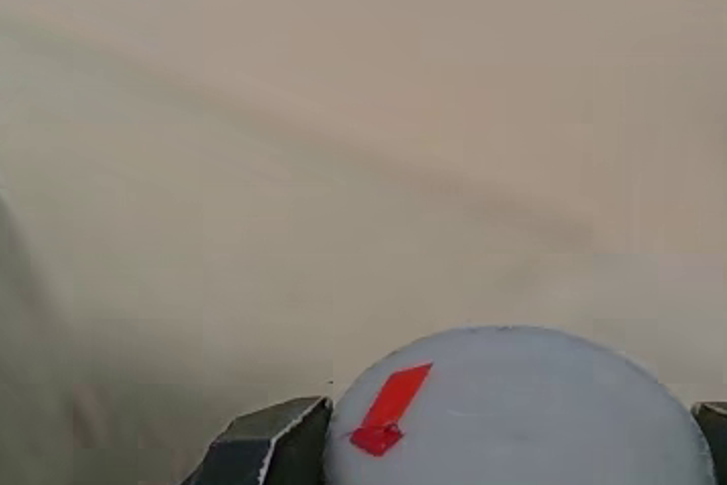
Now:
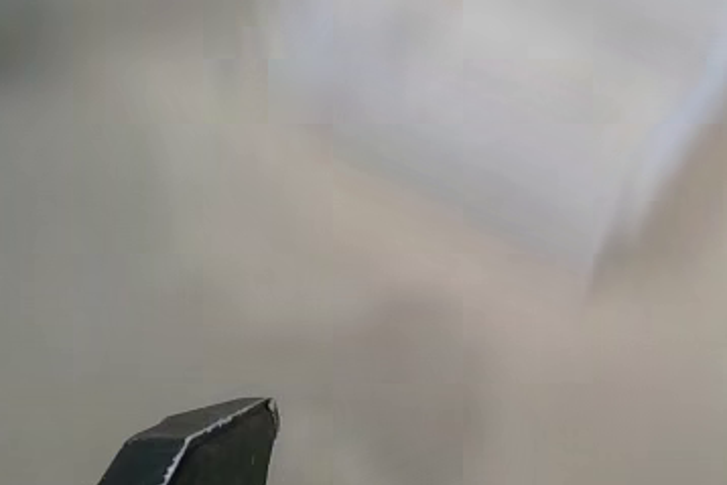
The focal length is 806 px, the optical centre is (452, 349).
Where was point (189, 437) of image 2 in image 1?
on the gripper
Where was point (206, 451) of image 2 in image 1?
on the gripper
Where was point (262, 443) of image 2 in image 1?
on the gripper
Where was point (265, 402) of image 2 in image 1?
on the gripper
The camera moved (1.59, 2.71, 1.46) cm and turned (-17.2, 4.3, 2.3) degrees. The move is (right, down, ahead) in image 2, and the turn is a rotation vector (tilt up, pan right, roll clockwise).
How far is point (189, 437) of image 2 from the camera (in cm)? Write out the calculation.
In image 1: it moves with the camera, so can't triangulate
Estimated depth ≈ 7.7 cm
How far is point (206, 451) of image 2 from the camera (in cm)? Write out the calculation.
In image 1: it moves with the camera, so can't triangulate
Estimated depth ≈ 7.8 cm
